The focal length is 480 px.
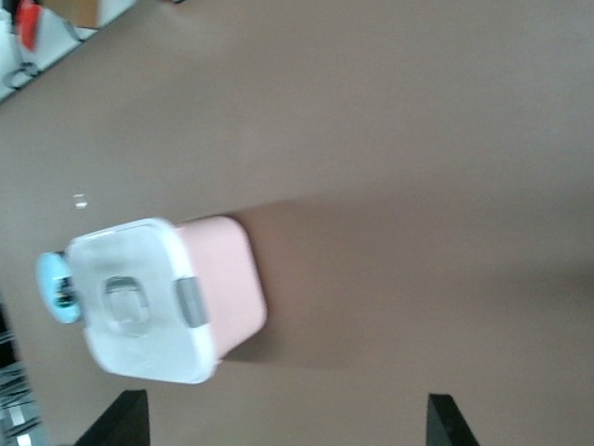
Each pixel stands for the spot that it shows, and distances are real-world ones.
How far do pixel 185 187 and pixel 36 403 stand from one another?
1.22 meters

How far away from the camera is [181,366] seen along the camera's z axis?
66.6cm

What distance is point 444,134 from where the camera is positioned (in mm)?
513

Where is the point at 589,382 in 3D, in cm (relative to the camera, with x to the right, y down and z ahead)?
(30.2, 16.5, 46.7)

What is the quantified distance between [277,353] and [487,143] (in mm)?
467

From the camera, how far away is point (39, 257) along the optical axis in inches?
50.84

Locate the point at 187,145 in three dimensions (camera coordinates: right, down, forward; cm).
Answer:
(-18.1, -12.8, 80.1)

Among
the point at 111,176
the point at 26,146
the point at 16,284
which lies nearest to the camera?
the point at 111,176

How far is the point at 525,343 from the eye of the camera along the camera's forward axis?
19.78 inches

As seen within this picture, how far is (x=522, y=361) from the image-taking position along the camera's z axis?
1.669 ft

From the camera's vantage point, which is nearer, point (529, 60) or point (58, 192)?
point (529, 60)

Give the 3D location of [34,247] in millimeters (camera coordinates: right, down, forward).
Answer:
(-701, 66, 1306)

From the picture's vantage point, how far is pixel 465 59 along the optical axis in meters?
0.48

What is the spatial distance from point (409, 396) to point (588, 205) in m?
0.33

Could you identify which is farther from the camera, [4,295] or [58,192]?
[4,295]

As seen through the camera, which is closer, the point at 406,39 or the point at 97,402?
the point at 406,39

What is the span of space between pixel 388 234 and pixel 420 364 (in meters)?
0.17

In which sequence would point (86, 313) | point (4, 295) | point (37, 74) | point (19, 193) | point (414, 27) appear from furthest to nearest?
1. point (4, 295)
2. point (19, 193)
3. point (37, 74)
4. point (86, 313)
5. point (414, 27)

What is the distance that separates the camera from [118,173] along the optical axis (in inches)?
37.72

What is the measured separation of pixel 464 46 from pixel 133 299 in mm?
554

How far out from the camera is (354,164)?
597 mm

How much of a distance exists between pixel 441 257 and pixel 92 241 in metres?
0.52

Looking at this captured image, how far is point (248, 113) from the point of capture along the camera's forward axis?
697 millimetres
